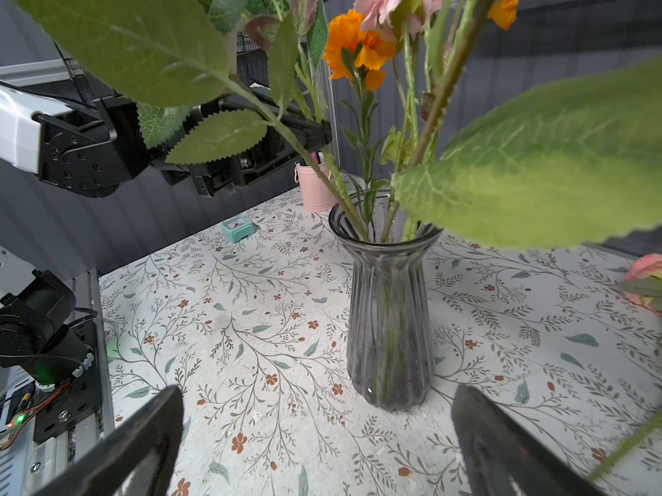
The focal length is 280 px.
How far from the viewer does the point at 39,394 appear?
384 millimetres

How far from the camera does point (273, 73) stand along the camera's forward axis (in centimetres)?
14.5

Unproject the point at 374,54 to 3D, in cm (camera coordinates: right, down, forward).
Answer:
(4.0, -17.1, 26.2)

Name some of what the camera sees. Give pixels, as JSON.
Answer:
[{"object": "green stem", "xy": [340, 194]}]

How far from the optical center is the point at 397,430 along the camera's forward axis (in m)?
0.305

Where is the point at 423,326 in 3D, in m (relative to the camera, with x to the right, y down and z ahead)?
(0.090, 0.071, 0.276)

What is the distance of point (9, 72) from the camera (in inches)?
18.07

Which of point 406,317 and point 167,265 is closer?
point 406,317

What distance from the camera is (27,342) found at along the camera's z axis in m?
0.336

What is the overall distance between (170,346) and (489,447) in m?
0.473

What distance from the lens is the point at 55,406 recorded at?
0.367m

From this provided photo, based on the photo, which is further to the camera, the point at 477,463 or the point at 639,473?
the point at 639,473

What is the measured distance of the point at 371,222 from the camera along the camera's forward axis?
270 millimetres

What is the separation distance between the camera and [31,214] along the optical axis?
1.822 feet

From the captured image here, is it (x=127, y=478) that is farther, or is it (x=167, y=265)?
(x=167, y=265)

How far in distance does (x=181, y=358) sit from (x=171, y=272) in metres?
0.244

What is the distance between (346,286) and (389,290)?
0.249 meters

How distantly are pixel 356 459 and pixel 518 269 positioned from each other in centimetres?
37.8
